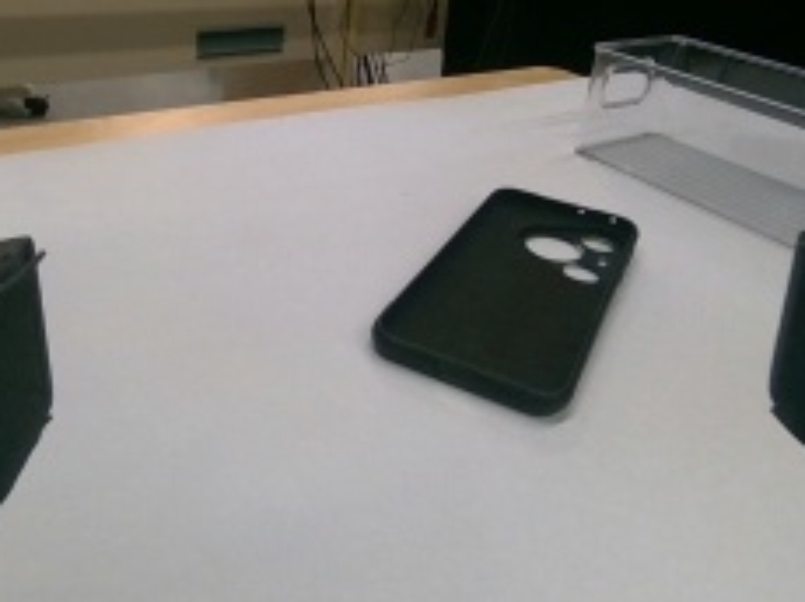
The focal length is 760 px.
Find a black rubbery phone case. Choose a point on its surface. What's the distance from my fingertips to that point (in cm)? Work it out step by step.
Where the fingertips would meet: pixel (394, 267), depth: about 11.4 cm
Black rubbery phone case: pixel (491, 323), depth: about 31.9 cm
Ahead = object depth - fingertip depth = 31.9 - 11.4 = 20.5 cm
Right of the fingertips: about 5.8 cm
Down from the fingertips: about 3.7 cm
Straight-line distance = sqrt(ahead^2 + right^2 + down^2) = sqrt(20.5^2 + 5.8^2 + 3.7^2) = 21.6 cm
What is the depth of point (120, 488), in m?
0.223
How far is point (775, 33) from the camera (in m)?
1.072
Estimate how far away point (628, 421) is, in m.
0.271
